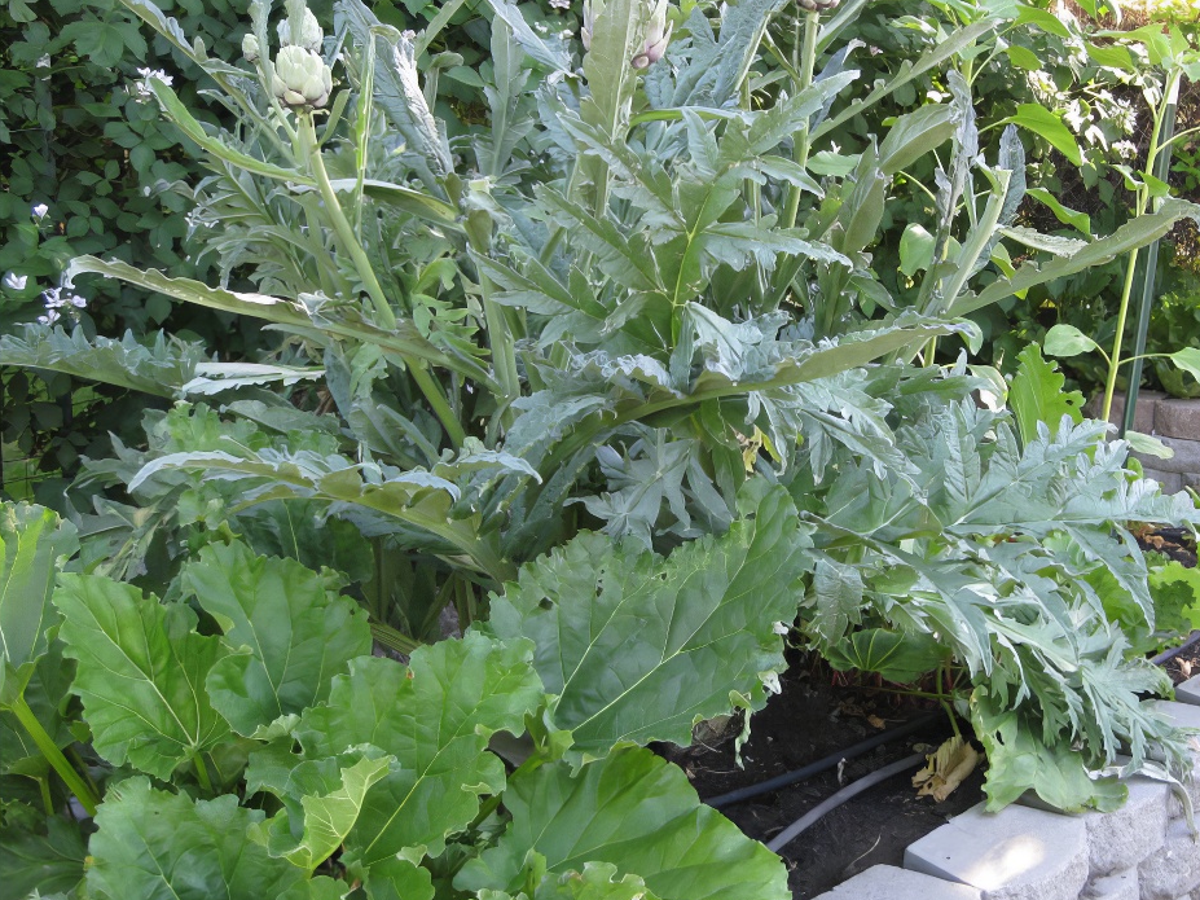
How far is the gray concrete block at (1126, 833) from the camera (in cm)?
166.9
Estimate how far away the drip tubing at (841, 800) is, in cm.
161.1
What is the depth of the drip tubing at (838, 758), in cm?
168.5
